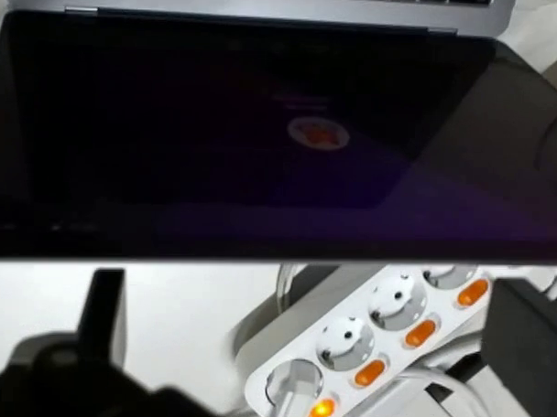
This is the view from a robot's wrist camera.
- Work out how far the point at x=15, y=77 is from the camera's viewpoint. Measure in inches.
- It's roughly 12.1in from the lens.
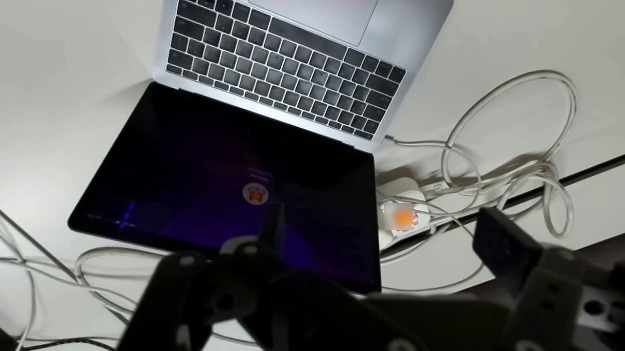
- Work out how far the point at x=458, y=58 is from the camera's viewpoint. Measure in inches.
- It's roughly 17.6in from the lens.
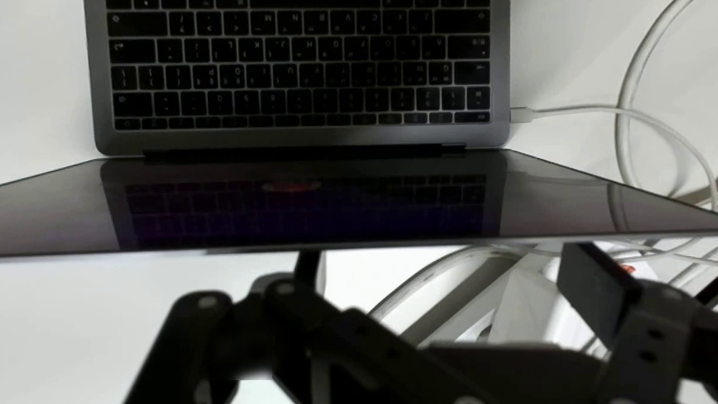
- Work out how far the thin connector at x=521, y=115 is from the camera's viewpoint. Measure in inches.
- It's roughly 13.1in from the lens.
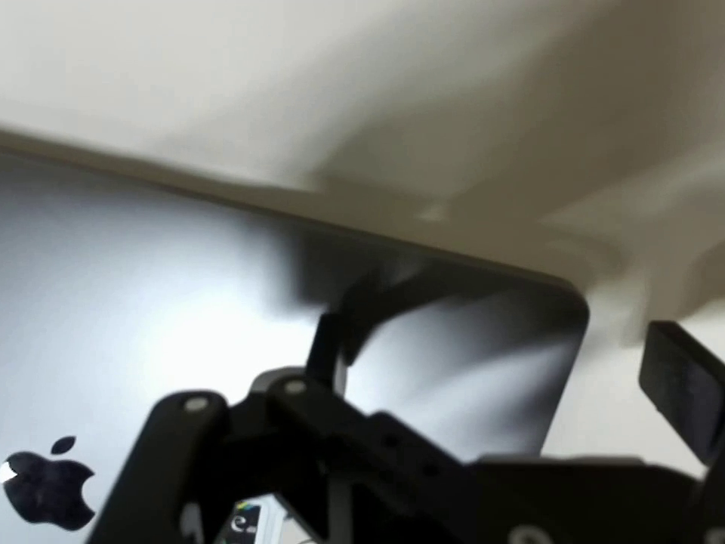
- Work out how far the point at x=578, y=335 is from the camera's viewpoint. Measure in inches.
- It's roughly 6.3in from the lens.
